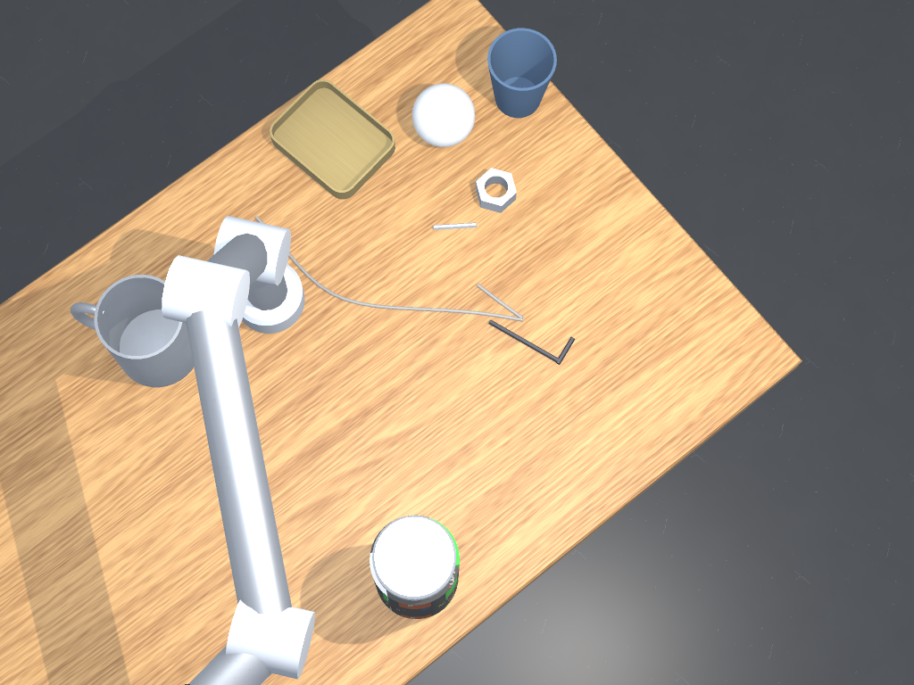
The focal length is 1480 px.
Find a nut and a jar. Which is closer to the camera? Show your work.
Nut: pixel (500, 179), depth ≈ 156.6 cm
Jar: pixel (415, 566), depth ≈ 131.8 cm
Depths: 131.8 < 156.6
Closer to the camera: jar
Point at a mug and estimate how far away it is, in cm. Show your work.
Pixel: (139, 331)
Edge pixels: (111, 285), (164, 386)
Size in pixels = √((164 - 111)² + (386 - 285)²) = 114 px
Physical size ≈ 11.9 cm
Distance = focal length · physical size / size in pixels = 1480 · 11.9 / 114 = 154.5 cm
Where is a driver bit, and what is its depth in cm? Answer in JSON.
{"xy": [454, 226], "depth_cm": 155.9}
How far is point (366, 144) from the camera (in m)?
1.586
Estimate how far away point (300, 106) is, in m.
1.598
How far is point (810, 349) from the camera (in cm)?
226.2
